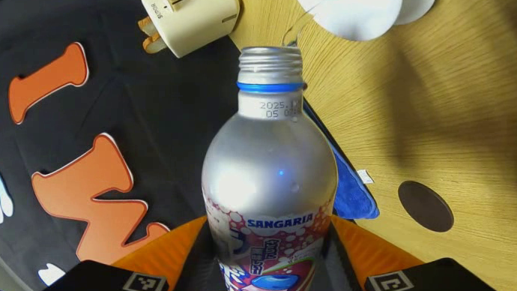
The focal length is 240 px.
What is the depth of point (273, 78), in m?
0.09
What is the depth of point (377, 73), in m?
0.21
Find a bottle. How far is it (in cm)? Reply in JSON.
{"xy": [268, 175], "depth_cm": 8.1}
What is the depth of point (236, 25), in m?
0.52
